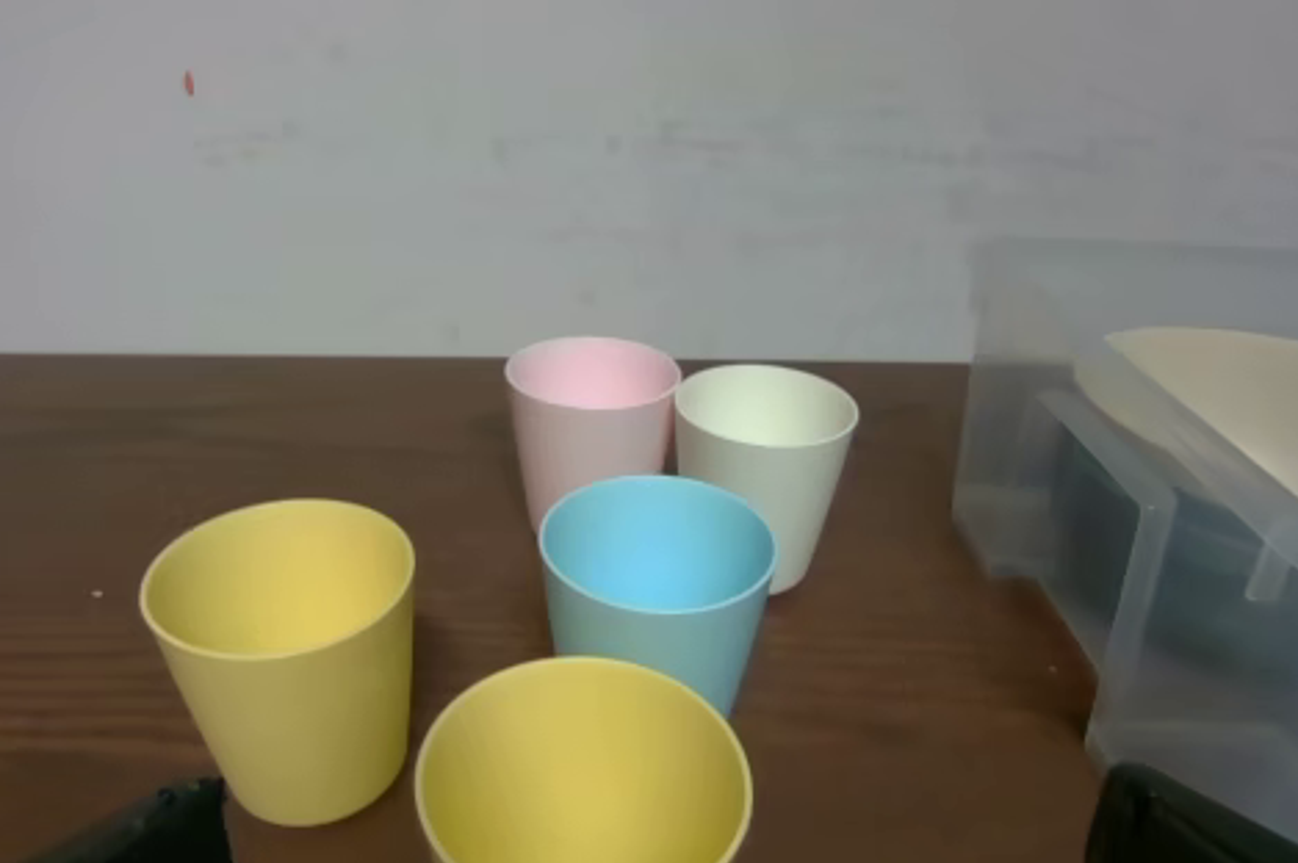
Q1. With fingers that open to 3 in, is the yellow cup located at [278, 598] too wide for the gripper to close around it?
A: Yes
B: No
A1. B

Q2. Which way must the blue cup located at [657, 549] move to reach the yellow cup located at [278, 598], left or right?
A: right
B: left
A2. B

